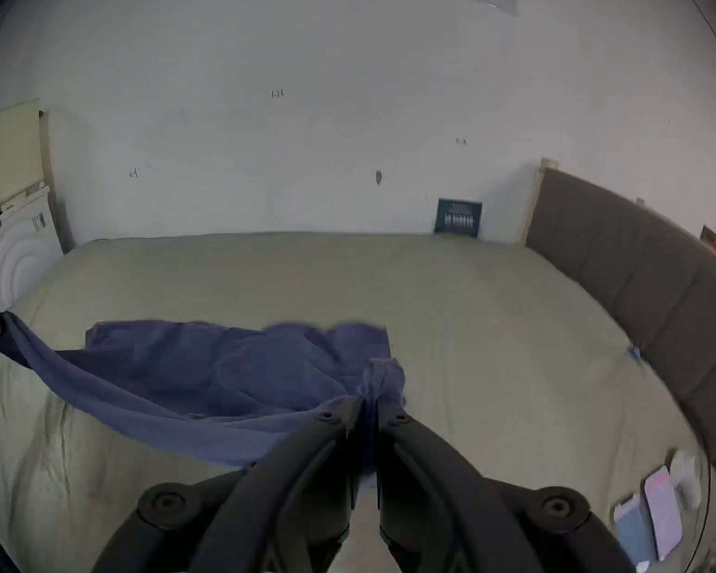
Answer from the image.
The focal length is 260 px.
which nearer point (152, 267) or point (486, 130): point (152, 267)
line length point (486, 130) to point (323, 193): 0.604 meters
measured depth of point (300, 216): 0.873 meters
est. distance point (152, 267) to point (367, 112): 0.797 meters
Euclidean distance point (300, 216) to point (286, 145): 0.248 meters
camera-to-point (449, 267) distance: 0.650 meters
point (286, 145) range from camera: 0.741 meters
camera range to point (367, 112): 0.697 meters
